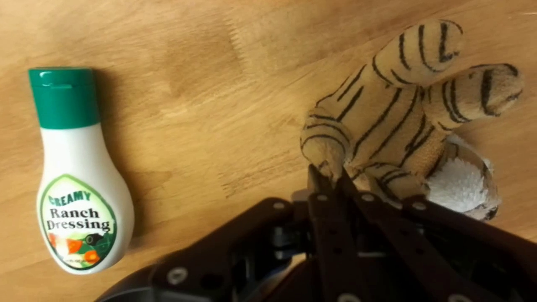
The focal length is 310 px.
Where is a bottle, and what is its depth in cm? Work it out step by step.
Location: (84, 201)
Edge pixels: (76, 67), (88, 273)
Apparent size = sqrt((88 - 76)**2 + (273 - 67)**2) = 206 px
Actual size ~ 14.7 cm
Distance from the camera = focal length * actual size / apparent size = 310 * 14.7 / 206 = 22.1 cm
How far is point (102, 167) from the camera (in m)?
0.22
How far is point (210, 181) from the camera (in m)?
0.24
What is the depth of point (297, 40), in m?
0.21
